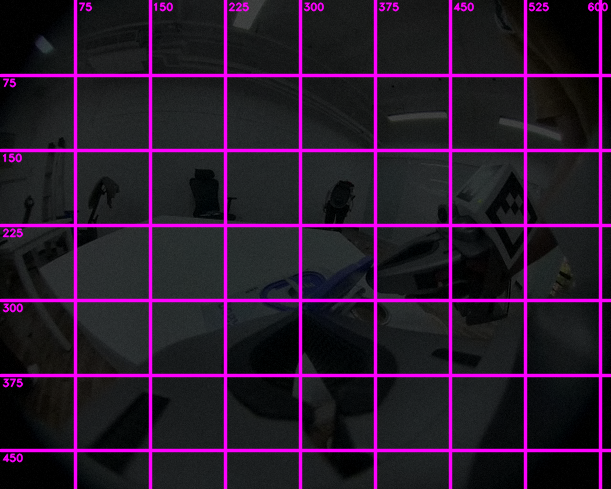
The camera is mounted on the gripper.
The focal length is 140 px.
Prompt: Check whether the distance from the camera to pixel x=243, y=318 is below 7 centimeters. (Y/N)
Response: N

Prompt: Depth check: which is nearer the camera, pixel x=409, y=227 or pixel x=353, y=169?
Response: pixel x=409, y=227

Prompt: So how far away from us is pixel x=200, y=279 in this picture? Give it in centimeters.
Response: 22

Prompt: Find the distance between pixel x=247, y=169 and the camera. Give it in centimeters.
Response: 238

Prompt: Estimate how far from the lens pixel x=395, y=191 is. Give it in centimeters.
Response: 356

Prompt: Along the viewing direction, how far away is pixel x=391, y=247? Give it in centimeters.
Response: 337

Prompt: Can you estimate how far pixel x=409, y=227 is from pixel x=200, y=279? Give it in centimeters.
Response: 434

